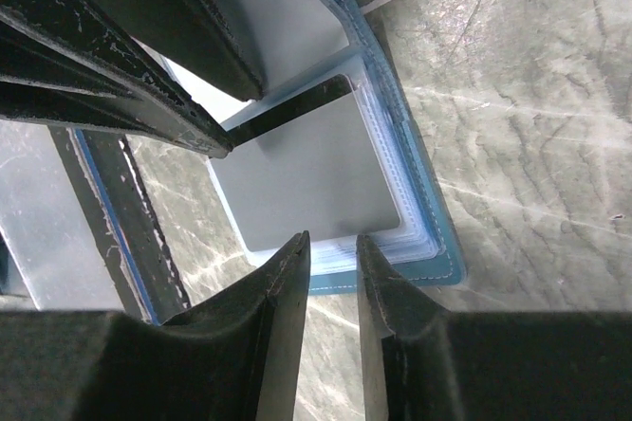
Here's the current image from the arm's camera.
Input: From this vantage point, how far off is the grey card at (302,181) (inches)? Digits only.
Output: 6.4
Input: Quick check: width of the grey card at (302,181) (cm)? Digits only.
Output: 4.8
